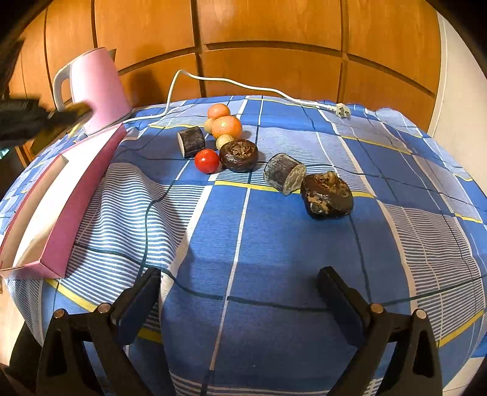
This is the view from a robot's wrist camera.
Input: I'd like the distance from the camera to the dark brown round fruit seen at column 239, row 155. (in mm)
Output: The camera is 183 millimetres from the dark brown round fruit seen at column 239, row 155.
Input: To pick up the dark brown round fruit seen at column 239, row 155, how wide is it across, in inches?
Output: 1.6 inches, roughly.
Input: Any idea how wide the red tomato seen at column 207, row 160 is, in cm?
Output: Maybe 2.6 centimetres.
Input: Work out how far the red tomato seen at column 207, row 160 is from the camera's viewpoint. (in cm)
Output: That's 18.1 centimetres.
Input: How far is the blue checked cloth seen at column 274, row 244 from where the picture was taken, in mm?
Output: It's 129 millimetres away.
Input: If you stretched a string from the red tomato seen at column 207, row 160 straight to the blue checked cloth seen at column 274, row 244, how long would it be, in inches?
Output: About 4.2 inches, straight-line.
